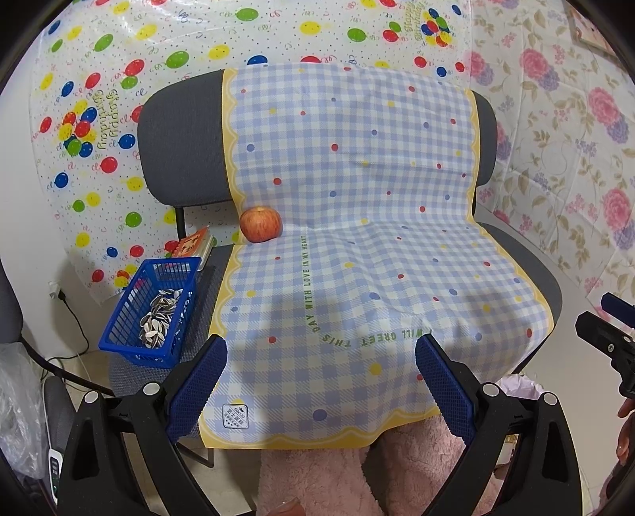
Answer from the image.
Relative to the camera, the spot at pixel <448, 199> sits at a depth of 53.2 cm.
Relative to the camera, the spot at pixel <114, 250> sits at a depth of 51.9 cm.
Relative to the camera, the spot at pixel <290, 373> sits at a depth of 25.5 cm.
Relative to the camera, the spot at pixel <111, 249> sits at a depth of 51.3 cm.
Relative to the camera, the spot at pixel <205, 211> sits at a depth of 57.8 cm.
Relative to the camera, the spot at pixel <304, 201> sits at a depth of 48.2 cm.
